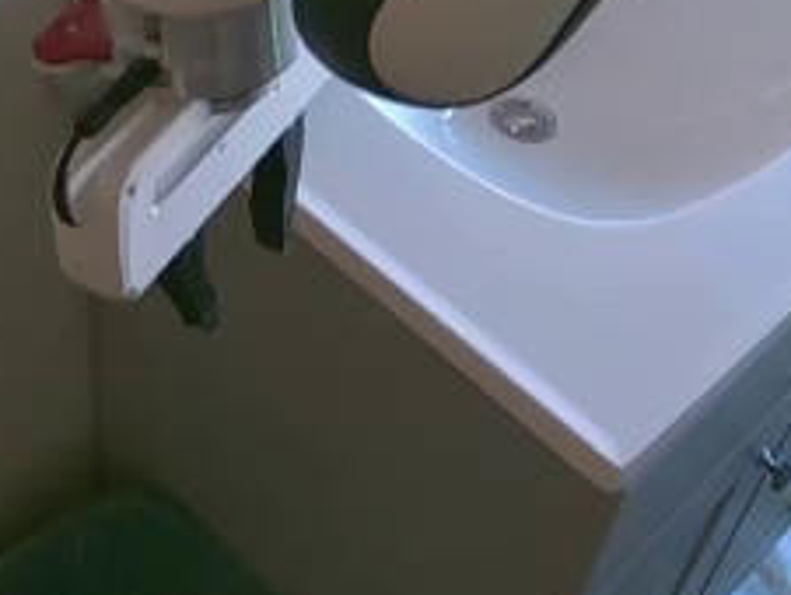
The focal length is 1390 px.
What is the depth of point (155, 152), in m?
0.581
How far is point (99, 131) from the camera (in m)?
0.560
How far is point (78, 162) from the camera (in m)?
0.559
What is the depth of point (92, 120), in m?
0.558
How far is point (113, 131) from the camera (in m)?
0.573
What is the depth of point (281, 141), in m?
0.702
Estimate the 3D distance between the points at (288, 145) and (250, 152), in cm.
5.4
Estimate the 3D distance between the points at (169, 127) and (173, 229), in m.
0.057
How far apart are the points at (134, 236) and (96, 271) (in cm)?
2.4
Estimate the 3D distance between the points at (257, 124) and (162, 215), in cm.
7.2
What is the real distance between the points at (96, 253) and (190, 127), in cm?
6.6
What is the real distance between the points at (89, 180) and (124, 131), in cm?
2.5
